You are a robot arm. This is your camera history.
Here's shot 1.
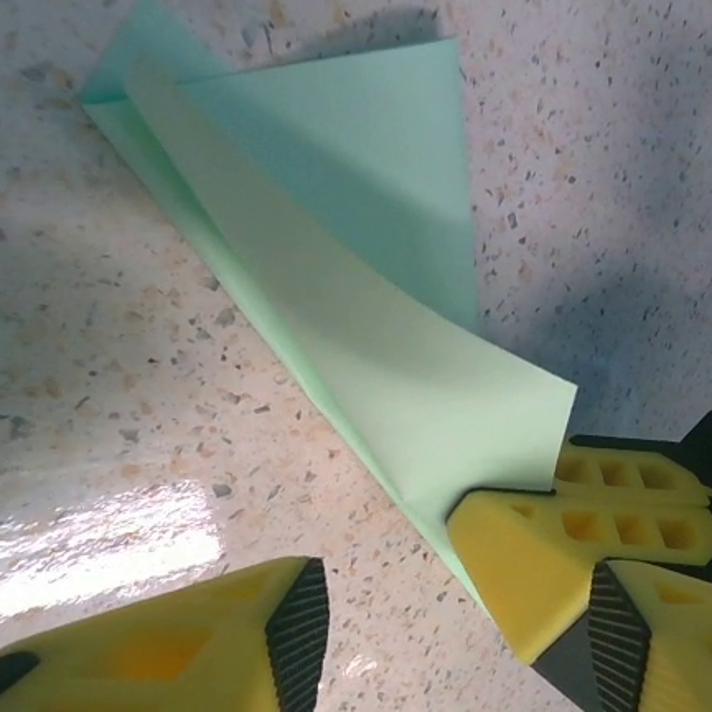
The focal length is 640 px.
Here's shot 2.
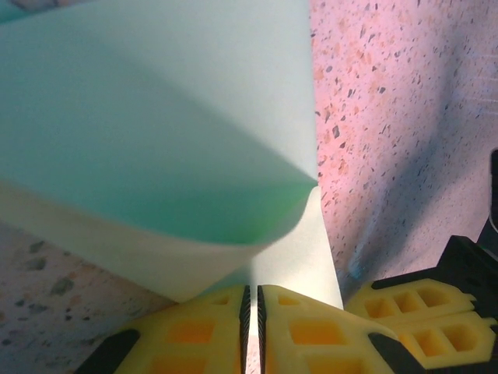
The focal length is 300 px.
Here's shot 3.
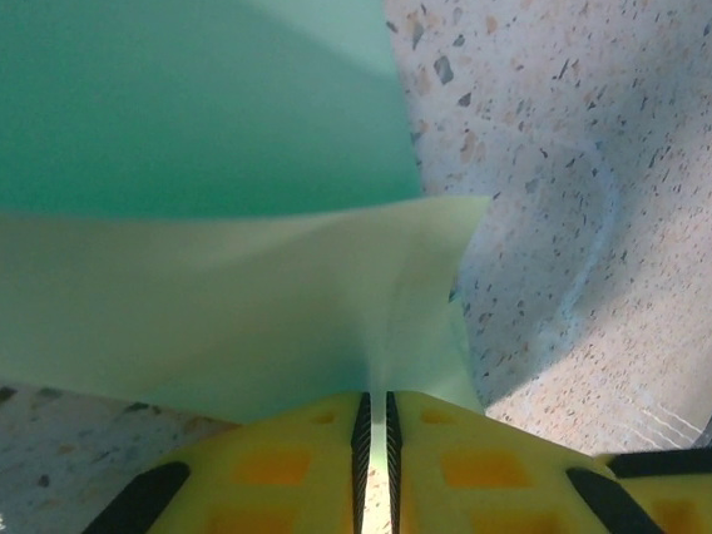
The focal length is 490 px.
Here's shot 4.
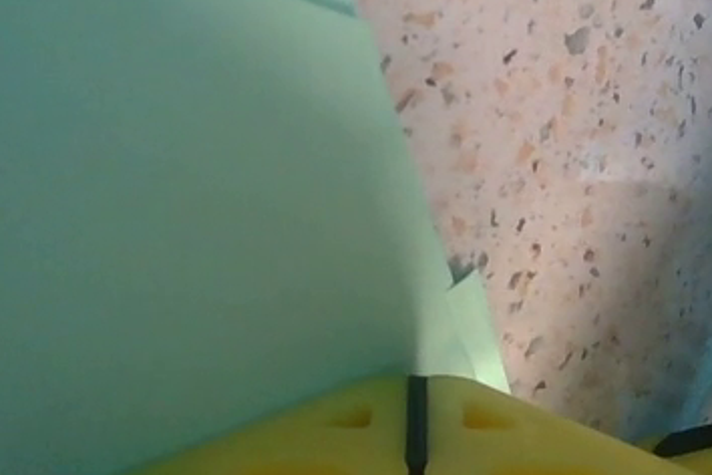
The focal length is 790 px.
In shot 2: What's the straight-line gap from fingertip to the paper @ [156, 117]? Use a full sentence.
Distance from the claw tips to the paper @ [156, 117] is estimated at 2.5 inches.
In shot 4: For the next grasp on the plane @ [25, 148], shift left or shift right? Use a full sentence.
To center on the plane @ [25, 148], the arm must translate left.
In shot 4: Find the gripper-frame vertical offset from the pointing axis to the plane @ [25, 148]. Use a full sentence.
The TCP, moving up or down in the tool frame to center on the plane @ [25, 148], needs to go 1.8 inches up.
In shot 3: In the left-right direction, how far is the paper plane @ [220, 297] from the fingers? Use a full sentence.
To line the gripper up with the paper plane @ [220, 297], it needs to move 0.8 inches left.
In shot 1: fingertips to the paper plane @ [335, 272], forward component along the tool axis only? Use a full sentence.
Depth-wise, along the approach, the paper plane @ [335, 272] lies in front of the fingers by 1.9 inches.
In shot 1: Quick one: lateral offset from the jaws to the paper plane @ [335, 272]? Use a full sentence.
The arm's lateral step to align the jaws with the paper plane @ [335, 272] is 0.9 inches left.
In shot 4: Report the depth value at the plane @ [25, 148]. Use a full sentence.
The distance from the camera to the plane @ [25, 148] is 2.3 inches.
